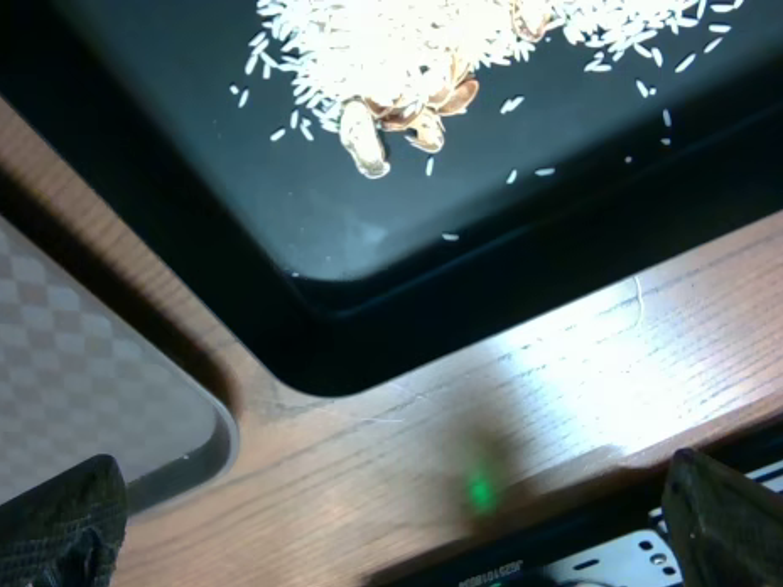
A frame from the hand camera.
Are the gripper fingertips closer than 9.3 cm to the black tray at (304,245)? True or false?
false

